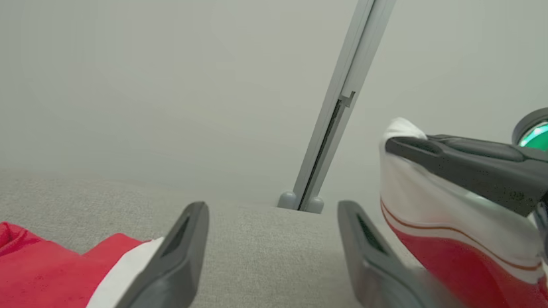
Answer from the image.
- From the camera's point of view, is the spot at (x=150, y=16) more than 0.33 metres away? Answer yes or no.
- yes
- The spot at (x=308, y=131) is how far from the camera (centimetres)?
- That's 71.6 centimetres.
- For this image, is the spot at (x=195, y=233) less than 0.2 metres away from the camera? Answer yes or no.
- yes
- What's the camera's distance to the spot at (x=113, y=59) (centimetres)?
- Close to 61.1 centimetres.
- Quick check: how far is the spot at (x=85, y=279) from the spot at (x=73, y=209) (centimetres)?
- Approximately 16.2 centimetres.
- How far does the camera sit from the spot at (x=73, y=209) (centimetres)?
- I'd estimate 31.8 centimetres.
